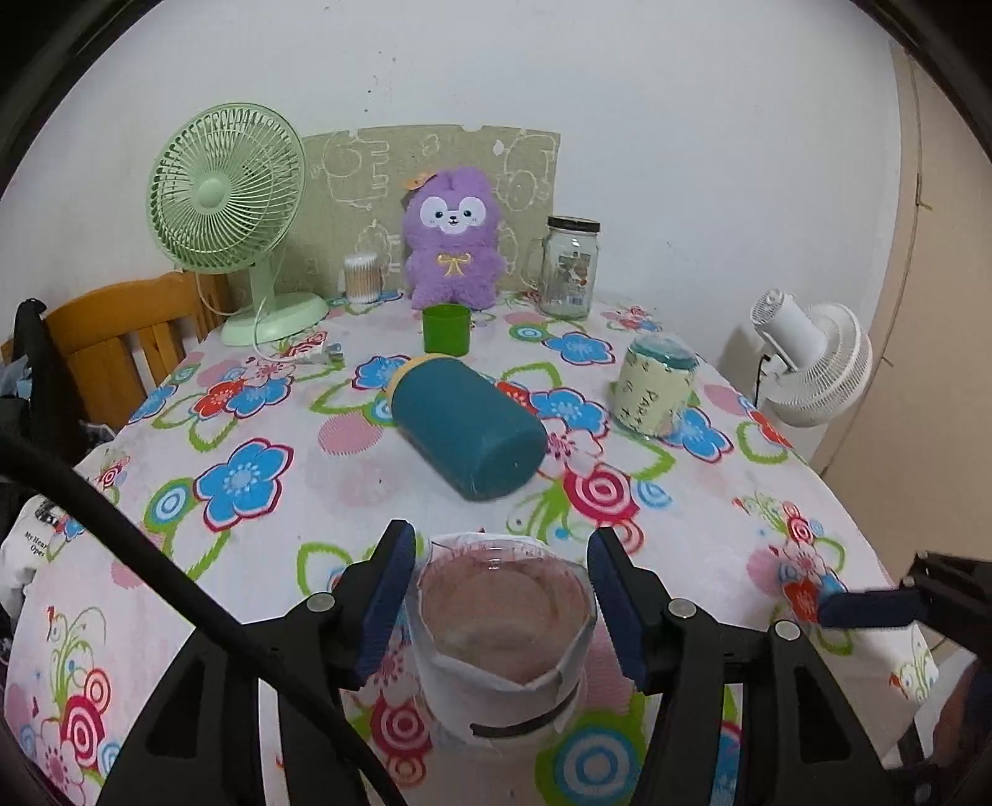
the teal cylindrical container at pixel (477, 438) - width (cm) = 6.4
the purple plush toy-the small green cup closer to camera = small green cup
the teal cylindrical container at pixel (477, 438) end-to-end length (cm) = 11.7
